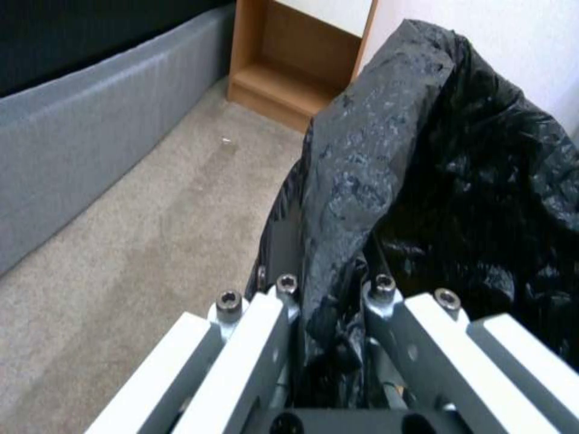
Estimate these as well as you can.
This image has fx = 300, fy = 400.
[INFO] depth of the spot at pixel <115, 182> (inches): 25.1
[INFO] point-to-point distance the spot at pixel <148, 160>–the spot at pixel <214, 25> (inches): 15.2
[INFO] camera range to the spot at pixel <214, 25> (inches): 34.7
